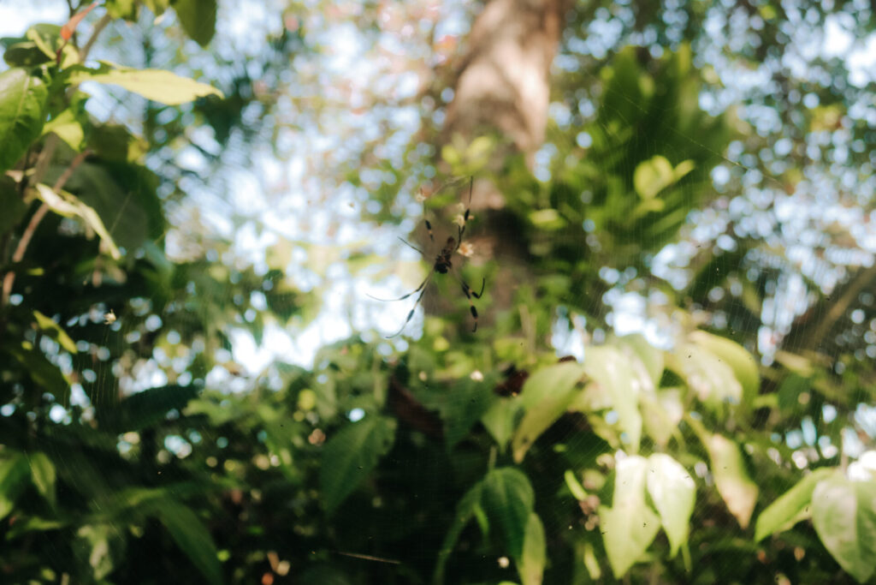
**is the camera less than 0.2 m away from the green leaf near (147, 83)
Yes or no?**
no

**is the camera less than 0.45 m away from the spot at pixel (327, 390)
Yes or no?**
no

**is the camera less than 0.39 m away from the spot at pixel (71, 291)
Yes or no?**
no

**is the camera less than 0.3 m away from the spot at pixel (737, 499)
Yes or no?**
no

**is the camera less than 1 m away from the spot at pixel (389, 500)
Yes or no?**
yes

